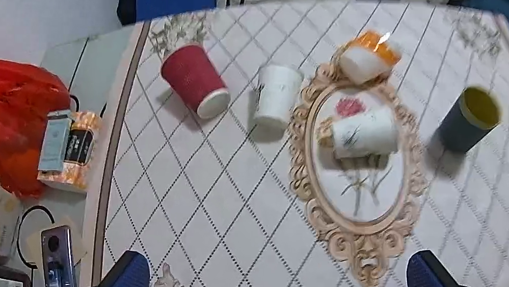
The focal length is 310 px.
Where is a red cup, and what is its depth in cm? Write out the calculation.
Pixel: (188, 70)
Edges: (178, 94), (216, 70)
Apparent span = √((216 − 178)² + (94 − 70)²) = 45 px
True span ≈ 7.1 cm
Depth = focal length × true span ÷ apparent span = 310 × 7.1 ÷ 45 = 48.9 cm
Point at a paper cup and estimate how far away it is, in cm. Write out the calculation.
Pixel: (370, 133)
Edges: (359, 114), (369, 154)
Apparent span = √((369 − 359)² + (154 − 114)²) = 41 px
True span ≈ 5.7 cm
Depth = focal length × true span ÷ apparent span = 310 × 5.7 ÷ 41 = 43.1 cm
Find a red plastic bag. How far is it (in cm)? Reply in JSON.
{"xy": [10, 123], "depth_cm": 40.0}
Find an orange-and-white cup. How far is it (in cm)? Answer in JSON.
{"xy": [367, 56], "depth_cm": 46.2}
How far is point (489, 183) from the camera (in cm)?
43.2
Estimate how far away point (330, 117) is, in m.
0.493
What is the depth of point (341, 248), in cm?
41.5
